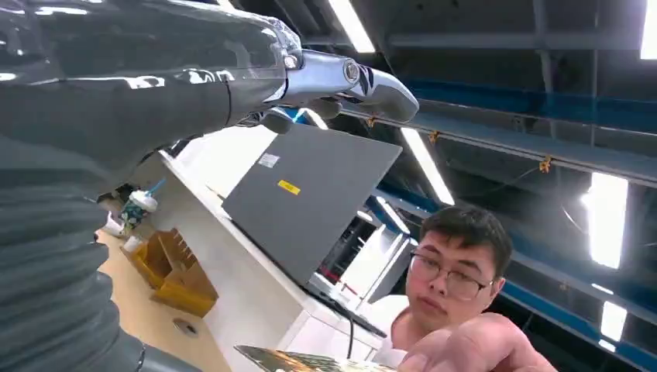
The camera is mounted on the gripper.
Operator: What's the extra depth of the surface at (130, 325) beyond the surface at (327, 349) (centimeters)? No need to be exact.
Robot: 11 cm.
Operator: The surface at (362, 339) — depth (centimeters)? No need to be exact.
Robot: 51 cm.
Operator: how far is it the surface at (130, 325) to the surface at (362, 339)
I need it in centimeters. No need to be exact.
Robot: 40 cm.
